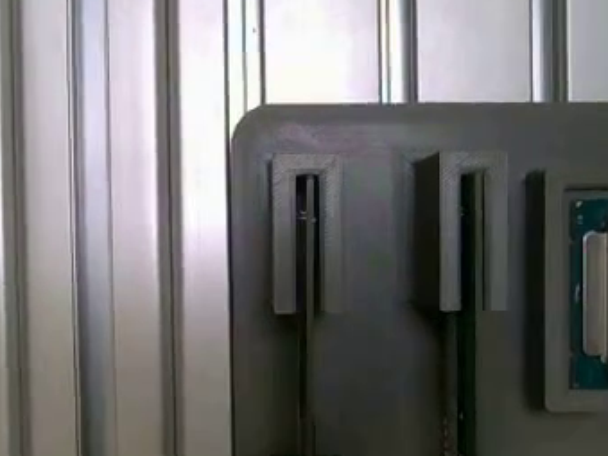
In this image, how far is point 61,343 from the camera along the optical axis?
6.95 inches

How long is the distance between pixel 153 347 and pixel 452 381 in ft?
0.246

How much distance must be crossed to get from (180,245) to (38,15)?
0.227 feet

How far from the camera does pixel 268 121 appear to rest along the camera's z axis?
6.99 inches

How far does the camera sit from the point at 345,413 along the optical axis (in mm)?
176

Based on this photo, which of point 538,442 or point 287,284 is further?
point 538,442

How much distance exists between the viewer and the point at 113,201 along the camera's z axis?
0.586ft

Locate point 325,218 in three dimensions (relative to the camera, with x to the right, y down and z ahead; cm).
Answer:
(0.4, -0.2, 15.5)

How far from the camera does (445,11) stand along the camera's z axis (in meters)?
0.187

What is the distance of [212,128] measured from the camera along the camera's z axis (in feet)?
0.595

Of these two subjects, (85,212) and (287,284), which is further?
(85,212)

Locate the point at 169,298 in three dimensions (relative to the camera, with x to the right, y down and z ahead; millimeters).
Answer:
(-35, 18, 180)

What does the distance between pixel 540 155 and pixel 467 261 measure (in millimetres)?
41

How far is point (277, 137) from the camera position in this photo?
177 mm

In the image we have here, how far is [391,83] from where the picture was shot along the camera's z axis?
7.36 inches

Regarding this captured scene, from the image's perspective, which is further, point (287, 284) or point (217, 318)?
point (217, 318)

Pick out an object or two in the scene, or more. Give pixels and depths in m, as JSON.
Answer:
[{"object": "ram", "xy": [305, 334], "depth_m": 0.170}, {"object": "slotted grey holder", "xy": [379, 415], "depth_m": 0.177}]

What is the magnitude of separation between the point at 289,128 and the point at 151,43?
4.2 cm
